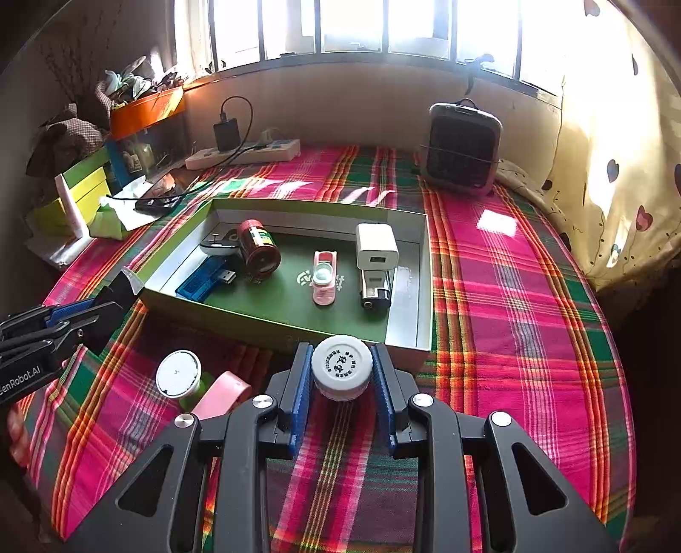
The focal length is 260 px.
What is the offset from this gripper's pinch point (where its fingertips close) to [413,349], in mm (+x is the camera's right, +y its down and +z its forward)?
(40, -1, 9)

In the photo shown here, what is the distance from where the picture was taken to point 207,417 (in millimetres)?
122

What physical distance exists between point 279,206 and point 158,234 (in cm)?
19.0

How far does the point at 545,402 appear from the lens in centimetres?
13.4

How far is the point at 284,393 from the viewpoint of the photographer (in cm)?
8.4

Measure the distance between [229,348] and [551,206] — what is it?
0.53m

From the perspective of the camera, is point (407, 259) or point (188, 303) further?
point (407, 259)

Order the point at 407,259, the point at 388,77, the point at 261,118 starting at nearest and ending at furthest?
the point at 407,259
the point at 388,77
the point at 261,118

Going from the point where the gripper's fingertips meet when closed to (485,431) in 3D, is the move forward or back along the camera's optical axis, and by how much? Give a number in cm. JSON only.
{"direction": "back", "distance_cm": 6.6}

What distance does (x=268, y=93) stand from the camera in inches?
18.47

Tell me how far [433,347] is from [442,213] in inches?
7.88

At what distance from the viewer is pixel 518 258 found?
0.25 meters

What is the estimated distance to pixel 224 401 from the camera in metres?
0.13

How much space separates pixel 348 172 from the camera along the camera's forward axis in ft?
1.32

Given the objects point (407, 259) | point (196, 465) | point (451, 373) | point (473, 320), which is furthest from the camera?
point (407, 259)

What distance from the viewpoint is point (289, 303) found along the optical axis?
0.21 metres

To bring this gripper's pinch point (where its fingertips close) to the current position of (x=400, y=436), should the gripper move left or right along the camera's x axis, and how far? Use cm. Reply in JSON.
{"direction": "right", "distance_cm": 1.8}

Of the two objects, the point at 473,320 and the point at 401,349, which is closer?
the point at 401,349

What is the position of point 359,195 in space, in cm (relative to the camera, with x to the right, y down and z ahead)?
(2.8, -12.1, 33.6)

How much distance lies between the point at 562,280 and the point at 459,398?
8.23 inches

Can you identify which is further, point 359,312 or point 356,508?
point 359,312

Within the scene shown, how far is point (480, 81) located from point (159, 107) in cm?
72.0

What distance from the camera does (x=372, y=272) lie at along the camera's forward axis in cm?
21.4

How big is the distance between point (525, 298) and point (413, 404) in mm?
204

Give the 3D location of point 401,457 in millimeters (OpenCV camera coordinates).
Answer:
(19, 53, 67)

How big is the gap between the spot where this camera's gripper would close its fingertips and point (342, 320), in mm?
67

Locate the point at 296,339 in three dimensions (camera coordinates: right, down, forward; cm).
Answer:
(-2.6, 3.3, 15.8)
